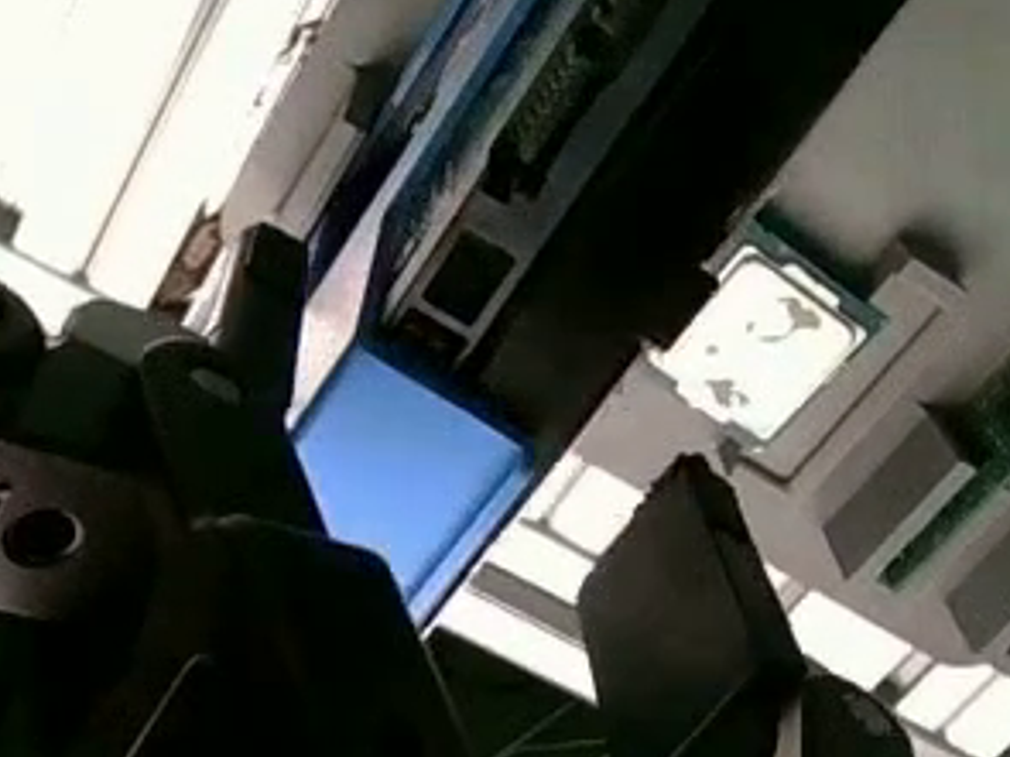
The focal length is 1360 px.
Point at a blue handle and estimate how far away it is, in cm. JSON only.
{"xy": [398, 453], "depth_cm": 12.9}
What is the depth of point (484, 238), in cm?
12.2
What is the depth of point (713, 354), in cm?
27.0
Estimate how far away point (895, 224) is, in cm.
26.5
